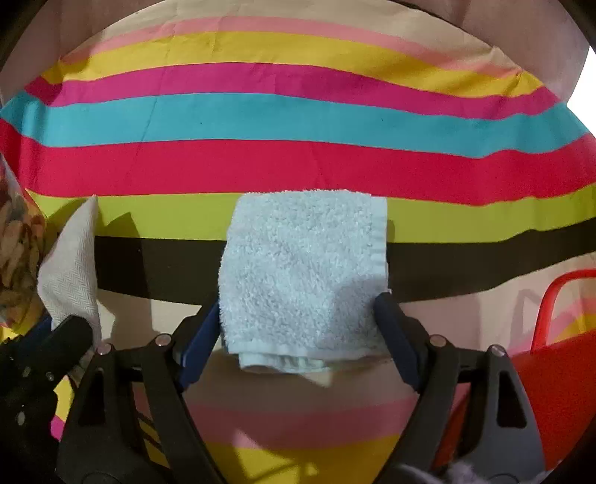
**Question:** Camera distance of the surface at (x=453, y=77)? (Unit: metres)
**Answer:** 0.218

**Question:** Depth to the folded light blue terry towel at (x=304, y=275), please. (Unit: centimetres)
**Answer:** 11.6

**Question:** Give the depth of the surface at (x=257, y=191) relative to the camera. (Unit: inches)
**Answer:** 7.1

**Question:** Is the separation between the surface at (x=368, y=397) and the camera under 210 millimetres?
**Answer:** yes

